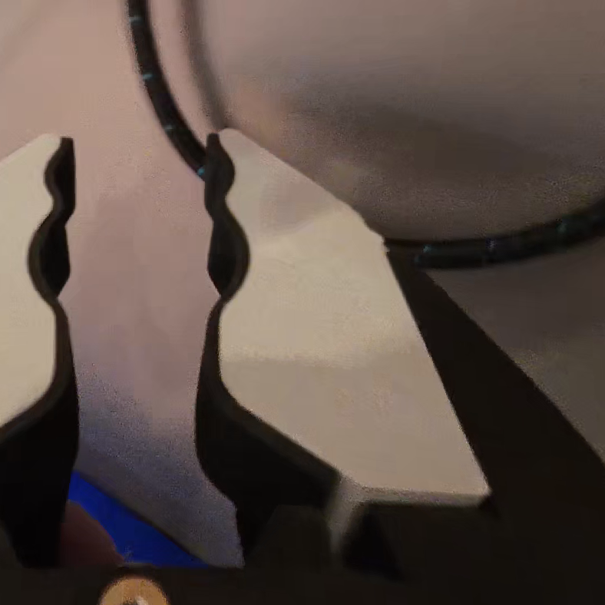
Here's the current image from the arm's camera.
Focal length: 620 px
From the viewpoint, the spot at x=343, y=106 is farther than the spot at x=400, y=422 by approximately 75 millimetres.
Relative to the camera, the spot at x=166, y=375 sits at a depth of 212 millimetres.
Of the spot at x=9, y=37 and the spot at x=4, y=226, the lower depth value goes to the spot at x=4, y=226.
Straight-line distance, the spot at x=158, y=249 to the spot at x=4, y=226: 99 millimetres.
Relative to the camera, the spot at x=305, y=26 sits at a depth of 144 millimetres.
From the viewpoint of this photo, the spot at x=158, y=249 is 188 millimetres away.
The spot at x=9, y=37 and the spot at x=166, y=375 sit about 122 millimetres from each other.
